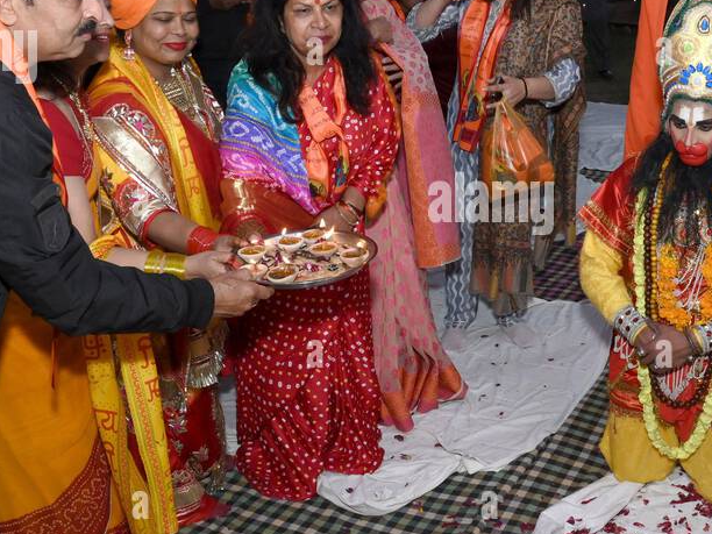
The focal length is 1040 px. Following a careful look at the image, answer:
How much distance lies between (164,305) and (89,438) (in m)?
0.78

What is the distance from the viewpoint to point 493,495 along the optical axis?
397 centimetres

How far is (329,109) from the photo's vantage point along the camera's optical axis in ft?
13.1

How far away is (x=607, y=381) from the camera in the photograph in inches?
174

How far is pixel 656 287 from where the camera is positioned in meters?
3.68

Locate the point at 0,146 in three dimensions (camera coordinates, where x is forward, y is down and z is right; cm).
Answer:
(235, -26, -75)

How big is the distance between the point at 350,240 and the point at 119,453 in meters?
1.02

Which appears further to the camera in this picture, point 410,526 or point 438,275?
point 438,275

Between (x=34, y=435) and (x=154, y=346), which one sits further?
(x=154, y=346)

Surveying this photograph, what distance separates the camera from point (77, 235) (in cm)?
259

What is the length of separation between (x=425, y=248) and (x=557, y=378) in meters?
0.88

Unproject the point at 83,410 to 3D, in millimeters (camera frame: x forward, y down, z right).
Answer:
(3315, 437, -823)

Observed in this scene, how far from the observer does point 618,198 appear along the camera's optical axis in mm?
3770

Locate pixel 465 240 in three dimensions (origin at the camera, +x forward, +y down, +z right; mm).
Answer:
(5287, -137, 566)

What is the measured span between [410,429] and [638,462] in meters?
1.03

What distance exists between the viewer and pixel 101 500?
3.46 metres

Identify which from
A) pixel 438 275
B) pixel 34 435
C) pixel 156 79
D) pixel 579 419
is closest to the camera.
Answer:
pixel 34 435

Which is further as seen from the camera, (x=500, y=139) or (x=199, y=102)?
(x=500, y=139)

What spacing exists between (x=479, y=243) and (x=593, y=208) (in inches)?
59.6

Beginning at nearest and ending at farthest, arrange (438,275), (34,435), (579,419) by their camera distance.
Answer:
1. (34,435)
2. (579,419)
3. (438,275)

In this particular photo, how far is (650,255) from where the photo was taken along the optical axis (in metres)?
3.67

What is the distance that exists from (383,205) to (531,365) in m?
1.28

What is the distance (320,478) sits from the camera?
164 inches
